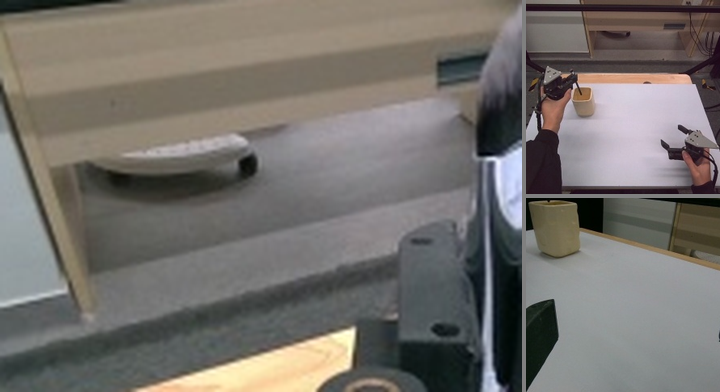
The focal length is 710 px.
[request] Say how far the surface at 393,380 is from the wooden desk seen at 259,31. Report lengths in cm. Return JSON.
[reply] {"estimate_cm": 134}
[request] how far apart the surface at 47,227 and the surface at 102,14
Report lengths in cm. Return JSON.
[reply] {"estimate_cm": 42}
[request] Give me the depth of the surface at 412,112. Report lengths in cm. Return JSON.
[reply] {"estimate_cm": 226}
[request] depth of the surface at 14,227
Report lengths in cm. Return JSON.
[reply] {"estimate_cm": 141}
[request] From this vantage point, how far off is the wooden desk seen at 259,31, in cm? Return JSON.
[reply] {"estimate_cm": 137}
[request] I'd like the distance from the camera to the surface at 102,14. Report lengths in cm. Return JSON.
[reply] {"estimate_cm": 130}
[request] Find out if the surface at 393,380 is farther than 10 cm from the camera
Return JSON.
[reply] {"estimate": false}
